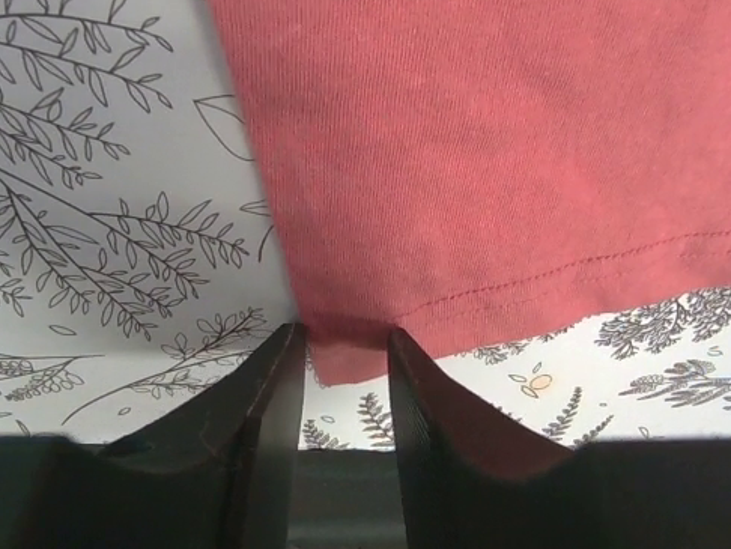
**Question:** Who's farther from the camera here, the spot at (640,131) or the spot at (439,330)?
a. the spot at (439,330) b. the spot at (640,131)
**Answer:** a

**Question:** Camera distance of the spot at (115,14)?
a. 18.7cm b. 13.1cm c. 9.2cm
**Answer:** c

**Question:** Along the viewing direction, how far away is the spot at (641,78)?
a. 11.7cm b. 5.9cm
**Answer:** a

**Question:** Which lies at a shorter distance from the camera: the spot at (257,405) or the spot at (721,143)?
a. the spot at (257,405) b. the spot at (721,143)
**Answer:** a

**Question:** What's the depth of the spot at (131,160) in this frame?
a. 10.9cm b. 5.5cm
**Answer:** a

